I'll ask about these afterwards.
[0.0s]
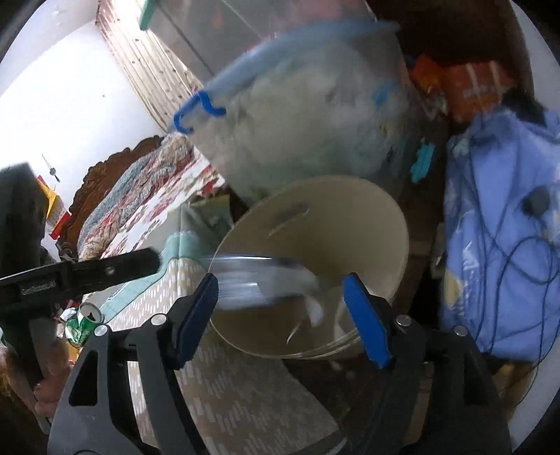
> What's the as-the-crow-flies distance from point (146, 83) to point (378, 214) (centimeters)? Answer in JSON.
{"answer_cm": 239.1}
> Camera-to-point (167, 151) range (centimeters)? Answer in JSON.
{"answer_cm": 137.5}
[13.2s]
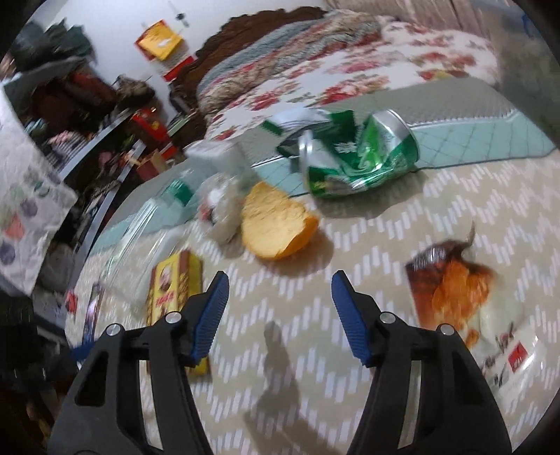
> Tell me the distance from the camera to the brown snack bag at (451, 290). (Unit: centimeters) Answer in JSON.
{"answer_cm": 8.3}
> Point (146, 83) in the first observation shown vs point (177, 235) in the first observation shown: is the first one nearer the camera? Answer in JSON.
{"answer": false}
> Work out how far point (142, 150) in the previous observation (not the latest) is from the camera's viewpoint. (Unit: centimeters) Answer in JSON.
{"answer_cm": 195.4}
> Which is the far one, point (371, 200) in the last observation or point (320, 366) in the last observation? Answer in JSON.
{"answer": "point (371, 200) in the last observation"}
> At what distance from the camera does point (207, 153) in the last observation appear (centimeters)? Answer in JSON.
{"answer_cm": 24.1}
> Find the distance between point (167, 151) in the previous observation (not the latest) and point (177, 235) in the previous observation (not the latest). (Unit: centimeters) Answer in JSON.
{"answer_cm": 132.9}
